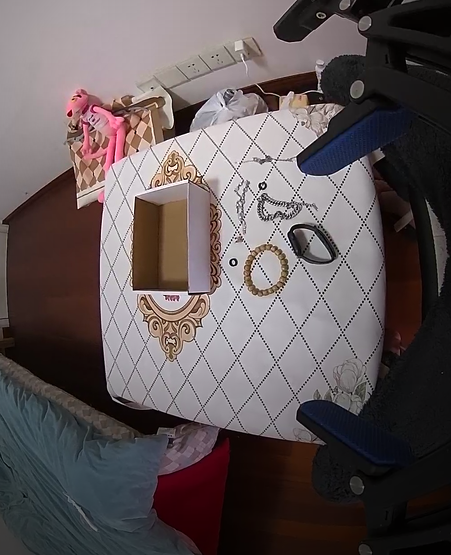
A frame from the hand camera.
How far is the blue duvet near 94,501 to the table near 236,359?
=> Straight line: 478 mm.
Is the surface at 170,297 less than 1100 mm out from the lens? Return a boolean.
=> True
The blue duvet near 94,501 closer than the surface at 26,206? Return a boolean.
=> True
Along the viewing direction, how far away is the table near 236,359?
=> Depth: 444 mm.
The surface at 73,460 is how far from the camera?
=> Looks like 465 mm.
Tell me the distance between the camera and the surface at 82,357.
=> Maybe 1339 mm.
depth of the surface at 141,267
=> Somewhere near 479 mm.
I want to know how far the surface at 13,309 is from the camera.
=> 1851 mm or so.
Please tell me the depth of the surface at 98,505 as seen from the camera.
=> Approximately 400 mm.
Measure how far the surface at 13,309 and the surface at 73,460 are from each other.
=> Around 2040 mm, point to point.
